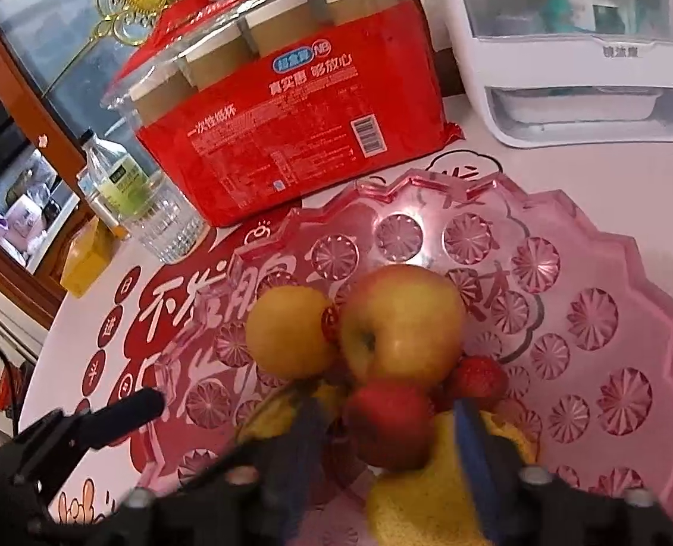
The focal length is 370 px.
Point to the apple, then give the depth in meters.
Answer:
(404, 327), 0.153 meters

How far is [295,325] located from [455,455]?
0.102 m

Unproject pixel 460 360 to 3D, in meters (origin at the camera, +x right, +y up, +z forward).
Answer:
(0.059, -0.042, 0.165)

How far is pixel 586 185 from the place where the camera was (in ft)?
0.787

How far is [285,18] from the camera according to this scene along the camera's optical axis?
0.247 metres

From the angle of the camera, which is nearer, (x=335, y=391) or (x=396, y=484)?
(x=396, y=484)

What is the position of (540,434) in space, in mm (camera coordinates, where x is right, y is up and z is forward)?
(96, -77, 142)

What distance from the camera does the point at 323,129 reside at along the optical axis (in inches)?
12.39

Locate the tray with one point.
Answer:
[654, 318]

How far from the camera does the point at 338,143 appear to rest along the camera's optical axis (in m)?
0.326

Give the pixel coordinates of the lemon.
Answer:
[434, 521]

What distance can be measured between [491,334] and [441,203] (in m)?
0.082

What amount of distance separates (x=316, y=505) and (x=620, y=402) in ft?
0.555

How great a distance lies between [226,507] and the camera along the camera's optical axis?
2.60 inches

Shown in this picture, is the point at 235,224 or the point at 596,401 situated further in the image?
the point at 235,224

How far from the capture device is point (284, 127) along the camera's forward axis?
0.310 m

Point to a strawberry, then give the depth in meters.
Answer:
(387, 419), 0.113 meters

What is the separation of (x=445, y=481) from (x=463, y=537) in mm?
22

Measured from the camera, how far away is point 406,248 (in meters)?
0.222

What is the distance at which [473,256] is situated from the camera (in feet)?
0.655

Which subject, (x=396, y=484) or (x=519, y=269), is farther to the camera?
(x=519, y=269)
